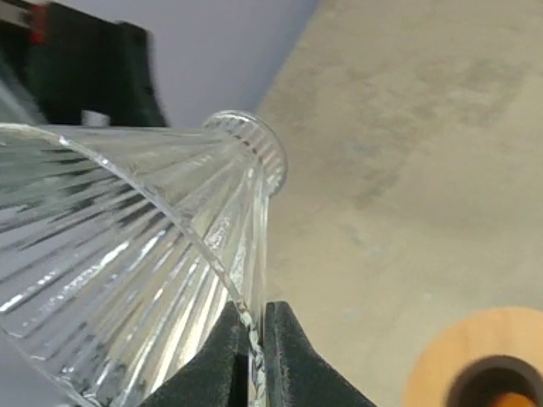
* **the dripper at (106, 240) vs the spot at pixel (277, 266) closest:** dripper at (106, 240)
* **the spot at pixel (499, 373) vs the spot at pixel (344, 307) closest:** spot at pixel (499, 373)
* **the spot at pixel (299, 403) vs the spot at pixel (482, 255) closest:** spot at pixel (299, 403)
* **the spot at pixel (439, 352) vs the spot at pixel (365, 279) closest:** spot at pixel (439, 352)
